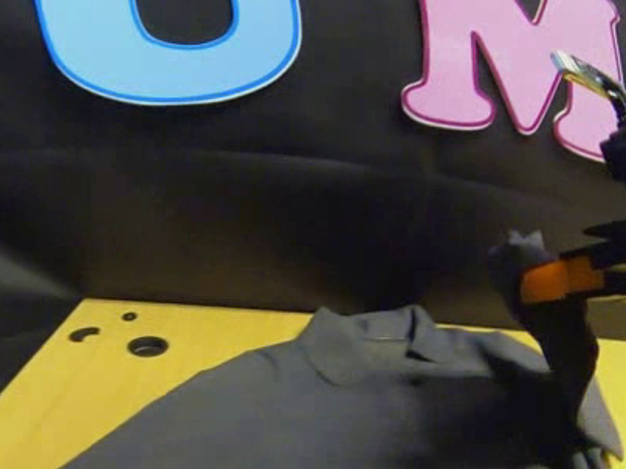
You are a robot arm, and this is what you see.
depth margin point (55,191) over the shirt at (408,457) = 17.1 cm
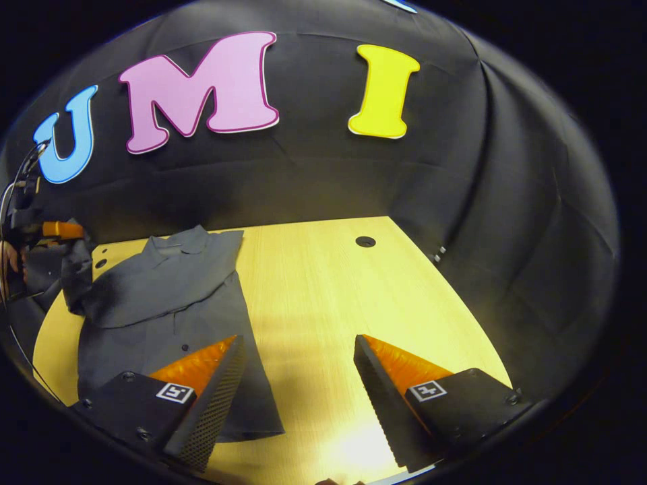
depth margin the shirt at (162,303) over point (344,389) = 8.7 cm
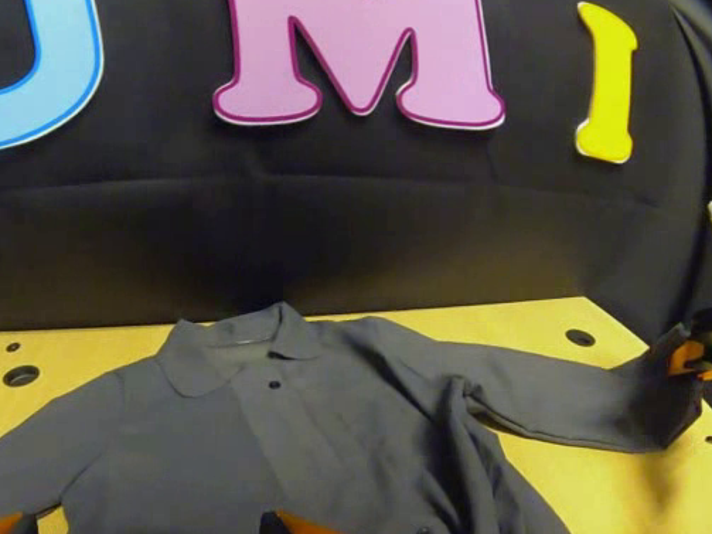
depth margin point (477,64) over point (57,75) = 12.6 cm
